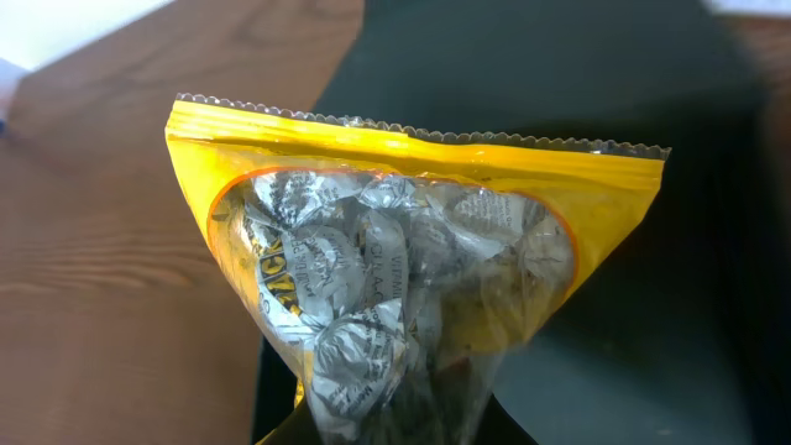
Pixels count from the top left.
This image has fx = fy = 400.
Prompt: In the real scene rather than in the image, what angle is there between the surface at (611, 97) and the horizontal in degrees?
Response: 0°

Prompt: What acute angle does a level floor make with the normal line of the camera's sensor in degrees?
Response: 59°

